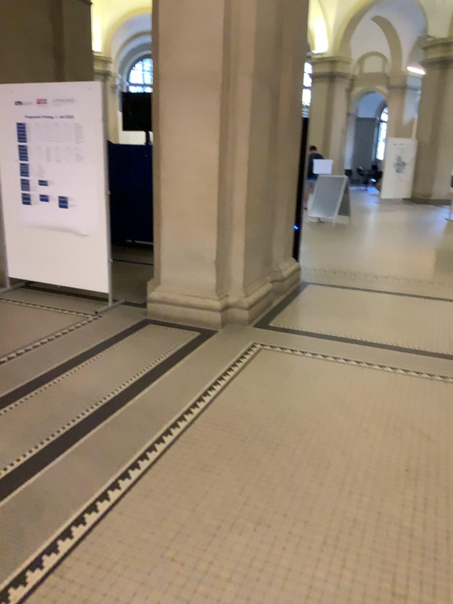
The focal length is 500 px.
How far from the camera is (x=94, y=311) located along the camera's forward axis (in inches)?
179

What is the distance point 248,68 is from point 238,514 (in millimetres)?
3200

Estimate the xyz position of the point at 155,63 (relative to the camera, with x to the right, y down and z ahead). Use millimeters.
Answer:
(-543, -1799, 3910)

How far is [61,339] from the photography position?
12.7 feet

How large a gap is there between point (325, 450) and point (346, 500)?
1.22 ft

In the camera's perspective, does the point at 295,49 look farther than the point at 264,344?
Yes

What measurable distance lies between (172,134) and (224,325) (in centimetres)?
161

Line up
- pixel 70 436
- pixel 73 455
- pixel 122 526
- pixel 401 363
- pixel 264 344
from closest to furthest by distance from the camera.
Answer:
1. pixel 122 526
2. pixel 73 455
3. pixel 70 436
4. pixel 401 363
5. pixel 264 344

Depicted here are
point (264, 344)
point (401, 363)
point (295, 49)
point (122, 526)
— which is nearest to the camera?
point (122, 526)

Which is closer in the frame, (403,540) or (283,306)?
(403,540)

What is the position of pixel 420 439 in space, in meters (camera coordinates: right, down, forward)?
(1.02, 0.75, 2.65)

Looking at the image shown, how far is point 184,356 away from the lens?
144 inches

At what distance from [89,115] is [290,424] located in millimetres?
3078

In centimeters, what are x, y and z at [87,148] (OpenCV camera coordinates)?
(-119, -126, 434)

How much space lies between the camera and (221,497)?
215 cm

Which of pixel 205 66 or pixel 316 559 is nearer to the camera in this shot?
pixel 316 559

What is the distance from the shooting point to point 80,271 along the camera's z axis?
15.4ft

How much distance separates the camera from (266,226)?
181 inches

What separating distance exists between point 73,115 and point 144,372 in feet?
7.96

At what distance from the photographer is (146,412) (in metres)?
2.84

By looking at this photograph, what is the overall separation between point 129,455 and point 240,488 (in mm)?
570

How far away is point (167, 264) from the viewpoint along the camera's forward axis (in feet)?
14.1

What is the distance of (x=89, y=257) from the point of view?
4.63m
